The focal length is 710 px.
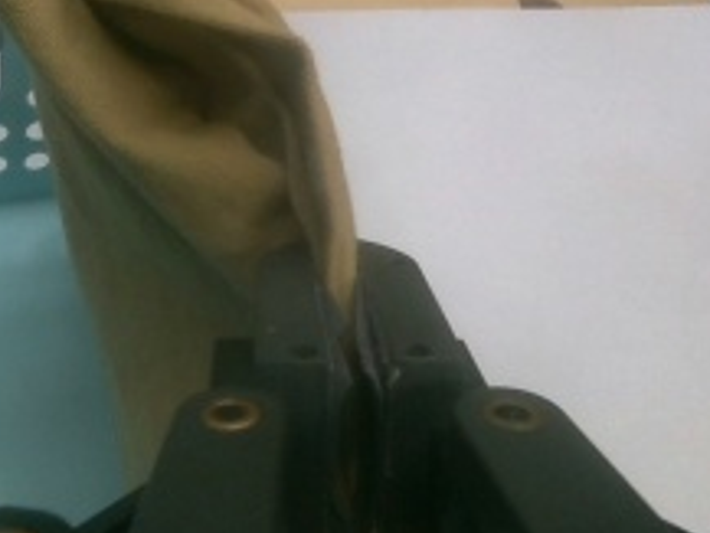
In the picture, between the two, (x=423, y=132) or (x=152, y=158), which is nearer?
(x=152, y=158)

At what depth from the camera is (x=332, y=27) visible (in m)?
0.396

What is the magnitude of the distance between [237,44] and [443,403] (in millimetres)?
58

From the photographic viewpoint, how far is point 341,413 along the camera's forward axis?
0.083m

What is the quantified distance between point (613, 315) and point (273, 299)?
0.308 meters

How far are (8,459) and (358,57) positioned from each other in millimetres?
277

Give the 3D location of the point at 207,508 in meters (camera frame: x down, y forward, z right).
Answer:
(0.020, 0.058, -0.012)

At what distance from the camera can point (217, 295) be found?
0.406 feet

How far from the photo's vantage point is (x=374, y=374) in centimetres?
8.3

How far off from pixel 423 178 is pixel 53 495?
22.9 centimetres

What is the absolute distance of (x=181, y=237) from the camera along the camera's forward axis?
0.119 metres

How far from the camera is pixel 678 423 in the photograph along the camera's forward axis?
13.64 inches

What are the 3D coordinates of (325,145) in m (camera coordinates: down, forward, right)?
(-0.018, 0.104, -0.005)

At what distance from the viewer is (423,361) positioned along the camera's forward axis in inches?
3.17

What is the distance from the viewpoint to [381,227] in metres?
0.332

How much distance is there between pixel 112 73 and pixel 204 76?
0.046 feet

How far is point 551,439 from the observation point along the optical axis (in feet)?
0.228

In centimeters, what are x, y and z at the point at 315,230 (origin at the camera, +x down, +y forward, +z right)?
(-0.5, 10.3, -0.6)

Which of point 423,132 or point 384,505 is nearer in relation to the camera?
point 384,505

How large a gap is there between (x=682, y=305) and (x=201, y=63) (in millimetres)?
349

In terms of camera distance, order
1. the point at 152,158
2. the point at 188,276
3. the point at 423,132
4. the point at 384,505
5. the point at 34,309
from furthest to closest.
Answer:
1. the point at 423,132
2. the point at 34,309
3. the point at 188,276
4. the point at 152,158
5. the point at 384,505

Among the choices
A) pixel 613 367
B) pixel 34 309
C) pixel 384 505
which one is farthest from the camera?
pixel 613 367
